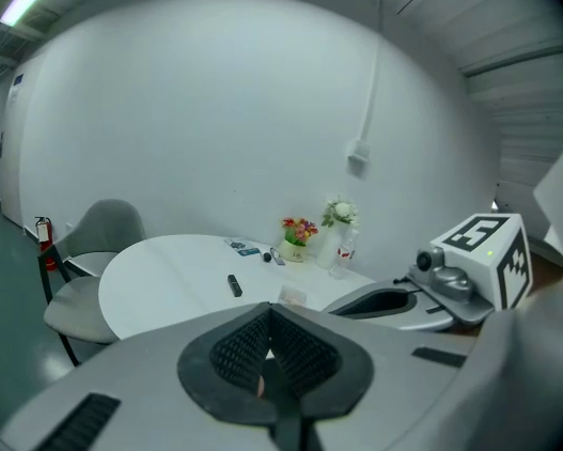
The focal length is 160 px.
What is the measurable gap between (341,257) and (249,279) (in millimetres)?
403

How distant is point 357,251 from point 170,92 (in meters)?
1.314

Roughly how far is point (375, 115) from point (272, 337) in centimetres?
103.8

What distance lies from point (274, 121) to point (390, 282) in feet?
2.504

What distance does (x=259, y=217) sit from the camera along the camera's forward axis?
772mm

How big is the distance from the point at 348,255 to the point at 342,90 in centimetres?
81.7

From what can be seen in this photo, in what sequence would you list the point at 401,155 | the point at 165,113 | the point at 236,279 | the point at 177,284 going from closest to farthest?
the point at 177,284, the point at 236,279, the point at 165,113, the point at 401,155

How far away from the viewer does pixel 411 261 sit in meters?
0.970

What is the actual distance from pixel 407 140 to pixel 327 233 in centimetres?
74.7

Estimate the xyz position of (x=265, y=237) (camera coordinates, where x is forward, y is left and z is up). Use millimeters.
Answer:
(801, 80, -62)

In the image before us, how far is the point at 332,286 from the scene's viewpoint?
2.065ft

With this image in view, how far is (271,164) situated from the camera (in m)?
0.717

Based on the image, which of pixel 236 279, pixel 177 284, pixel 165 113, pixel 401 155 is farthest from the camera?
pixel 401 155

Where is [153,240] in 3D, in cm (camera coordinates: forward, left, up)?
(48.5, 46.5, -5.9)

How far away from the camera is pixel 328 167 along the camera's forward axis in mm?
753

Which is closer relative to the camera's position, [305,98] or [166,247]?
[166,247]

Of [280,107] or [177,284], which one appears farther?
[280,107]

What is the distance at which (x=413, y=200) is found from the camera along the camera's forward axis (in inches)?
33.82

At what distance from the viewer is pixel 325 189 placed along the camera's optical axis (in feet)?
2.552

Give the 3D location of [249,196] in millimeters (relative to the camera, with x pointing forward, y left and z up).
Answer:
(741, 150, 139)

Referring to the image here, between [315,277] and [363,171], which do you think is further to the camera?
[363,171]

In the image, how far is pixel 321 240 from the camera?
81.8 cm

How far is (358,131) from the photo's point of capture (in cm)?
72.4
